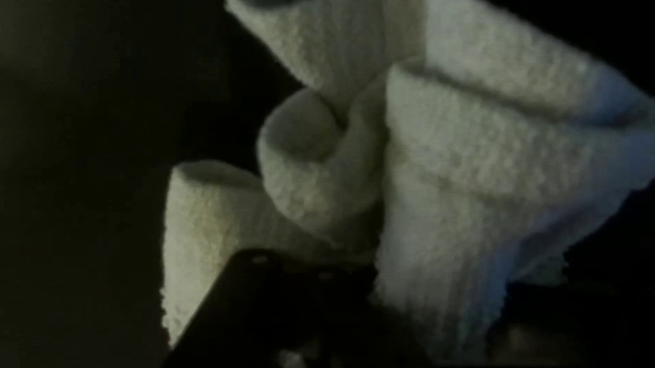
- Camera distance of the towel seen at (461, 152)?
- 0.110 metres
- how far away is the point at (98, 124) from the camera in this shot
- 0.148 metres
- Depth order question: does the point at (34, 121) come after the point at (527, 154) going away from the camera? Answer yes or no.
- yes
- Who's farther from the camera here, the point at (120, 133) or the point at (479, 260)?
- the point at (120, 133)
